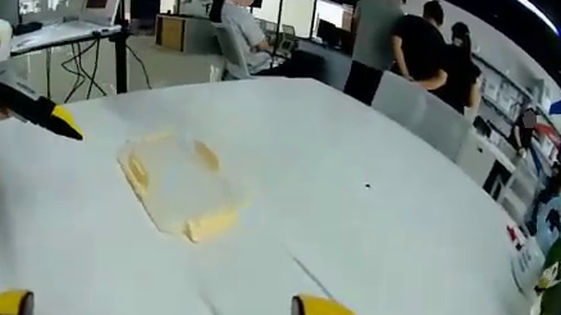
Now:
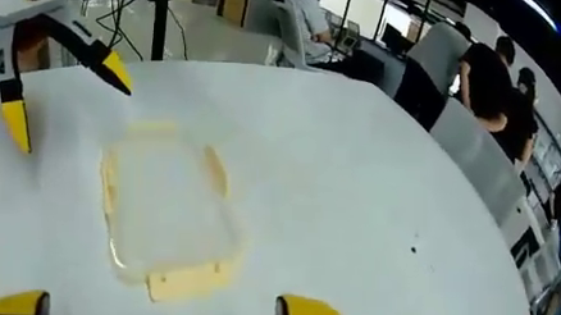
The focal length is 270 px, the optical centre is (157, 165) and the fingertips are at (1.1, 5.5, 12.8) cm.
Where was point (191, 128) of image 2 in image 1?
[177, 133]
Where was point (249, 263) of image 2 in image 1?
[249, 209]
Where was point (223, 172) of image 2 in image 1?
[213, 155]
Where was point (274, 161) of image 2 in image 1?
[246, 146]
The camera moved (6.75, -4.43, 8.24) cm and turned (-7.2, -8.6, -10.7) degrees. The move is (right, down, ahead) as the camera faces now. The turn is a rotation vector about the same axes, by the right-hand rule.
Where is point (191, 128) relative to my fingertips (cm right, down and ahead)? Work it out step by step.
In image 1: (177, 133)
Lens distortion: small
Without the rotation = (177, 133) rotated by (7.2, 8.6, 10.7) degrees = (228, 105)
Shift in x = 228 - 191 = 37 px
Pixels from centre = 228 - 157 = 71 px
Depth = (focal length * move right - pixels from centre * move ahead) / shift = (270 * 6.75 - 71 * 8.24) / 37 = (1822.5 - 585.04) / 37 = 1237.46 / 37 = 33.4 cm
Right of the camera = (x - centre x) * depth / focal length = (191 - 157) * 33.4 / 270 = 4.2 cm
Down from the camera = (y - centre y) * depth / focal length = (128 - 165) * 33.4 / 270 = -4.6 cm
From the fingertips = (right, down, depth) - fingertips = (4.2, -4.6, 33.4) - (1.1, 5.5, 12.8) = (3.1, -10.1, 20.6) cm
Would the fingertips close on that exact spot? no
